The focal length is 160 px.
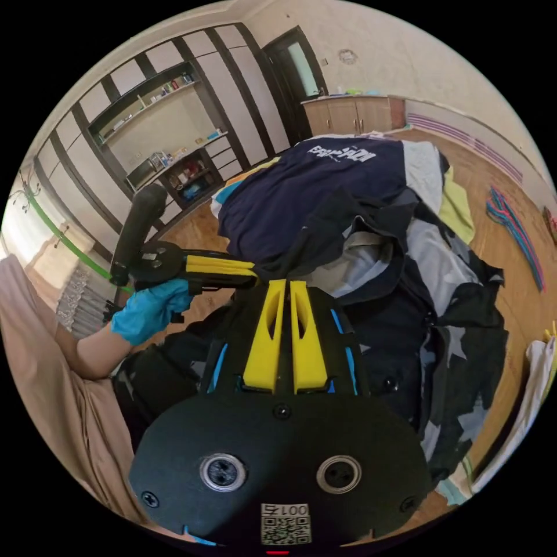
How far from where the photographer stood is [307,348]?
70 millimetres

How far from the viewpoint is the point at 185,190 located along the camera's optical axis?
202.8 cm

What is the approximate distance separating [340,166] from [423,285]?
35.6cm

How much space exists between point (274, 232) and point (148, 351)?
328mm

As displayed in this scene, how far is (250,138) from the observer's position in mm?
1913

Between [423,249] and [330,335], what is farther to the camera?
[423,249]

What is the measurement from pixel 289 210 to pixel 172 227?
2650 mm

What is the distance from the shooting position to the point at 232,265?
196mm

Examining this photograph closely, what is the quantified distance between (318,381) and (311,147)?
0.704 metres

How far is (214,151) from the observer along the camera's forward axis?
1818 mm

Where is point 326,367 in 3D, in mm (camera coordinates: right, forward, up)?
(19, 62, -36)

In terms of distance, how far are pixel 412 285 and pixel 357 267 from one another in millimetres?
80

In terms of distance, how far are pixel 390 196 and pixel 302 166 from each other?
248 mm

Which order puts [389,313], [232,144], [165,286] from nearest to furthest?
[165,286] → [389,313] → [232,144]

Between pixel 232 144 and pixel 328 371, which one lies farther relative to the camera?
pixel 232 144

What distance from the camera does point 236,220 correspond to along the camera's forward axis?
0.432 m

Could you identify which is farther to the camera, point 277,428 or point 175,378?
point 175,378

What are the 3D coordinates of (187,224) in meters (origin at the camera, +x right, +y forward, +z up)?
(-1.314, 1.997, 0.835)

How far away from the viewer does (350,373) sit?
0.059m

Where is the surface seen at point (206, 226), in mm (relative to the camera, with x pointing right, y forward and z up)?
(-864, 1713, 660)

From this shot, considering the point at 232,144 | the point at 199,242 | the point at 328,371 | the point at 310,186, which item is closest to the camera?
the point at 328,371

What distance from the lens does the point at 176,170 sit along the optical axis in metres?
1.801

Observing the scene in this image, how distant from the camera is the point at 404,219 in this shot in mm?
210
